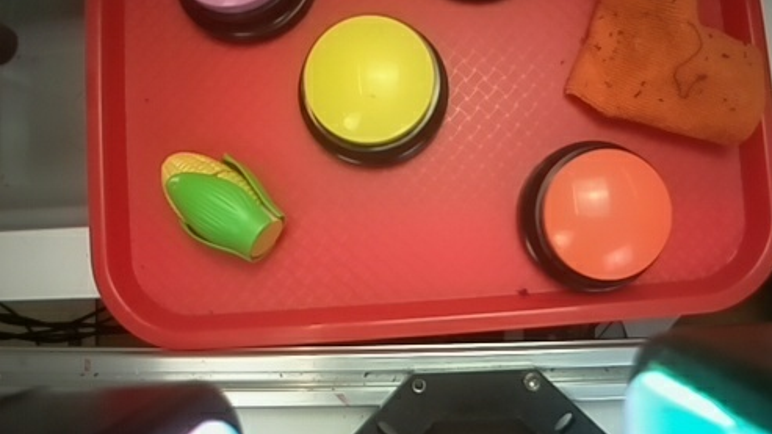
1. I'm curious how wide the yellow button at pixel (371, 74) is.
3in.
